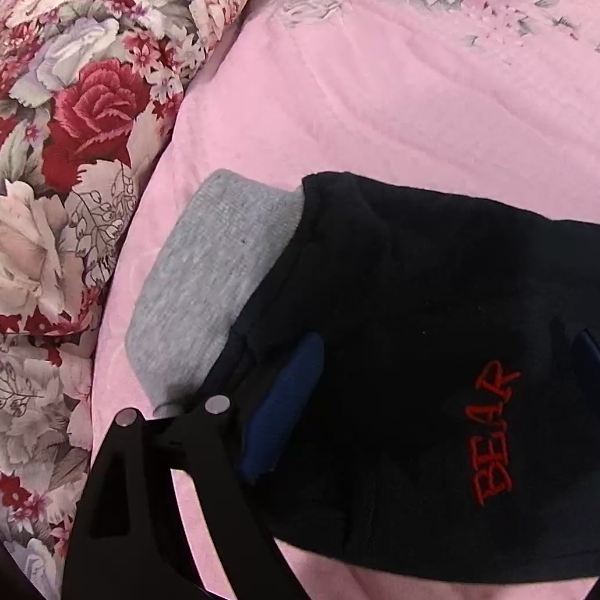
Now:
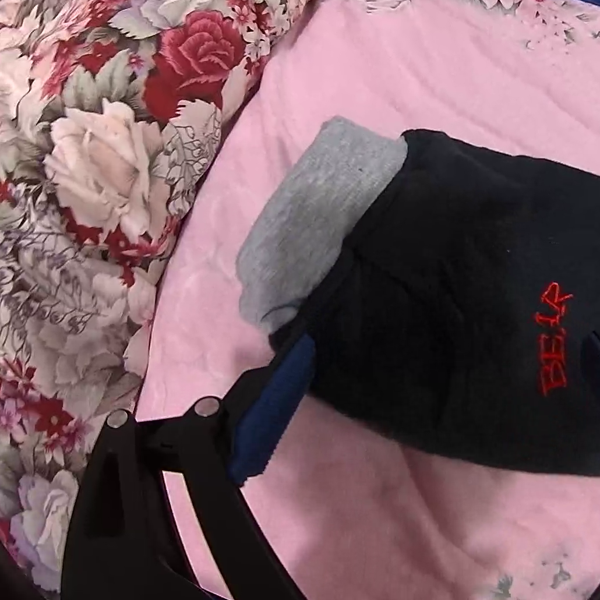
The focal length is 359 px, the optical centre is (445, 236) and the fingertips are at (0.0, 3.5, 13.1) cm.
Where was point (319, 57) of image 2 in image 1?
[238, 85]
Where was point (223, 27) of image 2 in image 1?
[121, 74]
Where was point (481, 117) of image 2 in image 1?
[411, 137]
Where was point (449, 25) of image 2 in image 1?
[382, 30]
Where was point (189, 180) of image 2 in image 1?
[103, 247]
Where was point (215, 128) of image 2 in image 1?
[126, 185]
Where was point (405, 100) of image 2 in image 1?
[323, 125]
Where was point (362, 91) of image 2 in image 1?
[279, 119]
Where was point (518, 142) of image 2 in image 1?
[455, 162]
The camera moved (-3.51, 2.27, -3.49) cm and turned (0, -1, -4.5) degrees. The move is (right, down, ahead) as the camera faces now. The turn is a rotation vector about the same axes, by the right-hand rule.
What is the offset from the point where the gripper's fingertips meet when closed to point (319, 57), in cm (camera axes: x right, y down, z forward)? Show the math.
Same point in image 1: (238, 85)
Lens distortion: too large to triangulate
Depth ≈ 23.7 cm
Right of the camera ≈ -9.6 cm
Down from the camera ≈ -13.6 cm
From the fingertips = (right, down, depth) − fingertips = (-9.6, -13.6, 23.7) − (0.0, 3.5, 13.1) = (-9.6, -17.1, 10.6) cm
Is that point where the fingertips would close? no
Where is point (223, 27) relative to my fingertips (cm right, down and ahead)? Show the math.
Same point in image 1: (121, 74)
Lens distortion: too large to triangulate
Depth ≈ 15.7 cm
Right of the camera ≈ -13.3 cm
Down from the camera ≈ -12.5 cm
From the fingertips = (right, down, depth) − fingertips = (-13.3, -12.5, 15.7) − (0.0, 3.5, 13.1) = (-13.3, -16.0, 2.6) cm
Is that point where the fingertips would close? no
